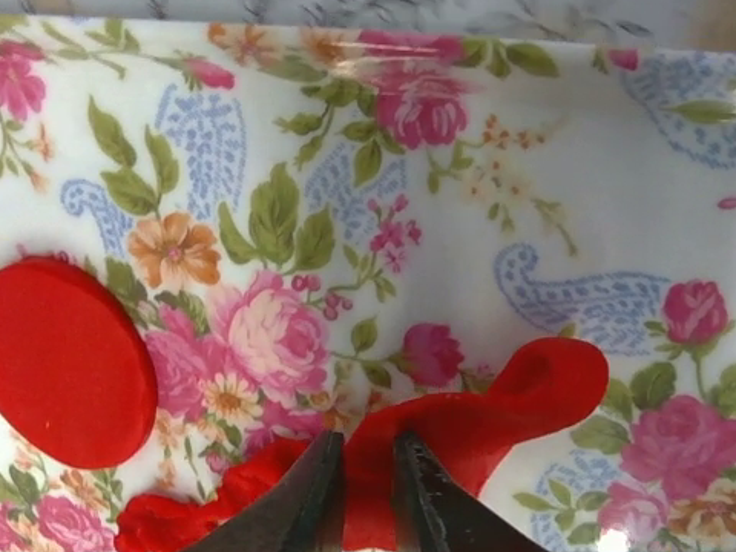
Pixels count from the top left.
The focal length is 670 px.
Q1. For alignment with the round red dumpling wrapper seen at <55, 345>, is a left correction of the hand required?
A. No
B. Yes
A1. B

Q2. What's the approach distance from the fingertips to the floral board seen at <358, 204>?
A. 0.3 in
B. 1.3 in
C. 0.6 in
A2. B

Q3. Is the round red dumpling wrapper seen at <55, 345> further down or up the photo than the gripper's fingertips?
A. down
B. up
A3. B

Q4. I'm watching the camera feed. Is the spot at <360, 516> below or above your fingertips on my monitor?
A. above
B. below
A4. B

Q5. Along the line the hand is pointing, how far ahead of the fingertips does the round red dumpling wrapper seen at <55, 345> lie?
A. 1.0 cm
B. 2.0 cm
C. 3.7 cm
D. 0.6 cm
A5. C

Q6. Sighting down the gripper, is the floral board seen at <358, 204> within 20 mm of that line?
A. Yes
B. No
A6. B

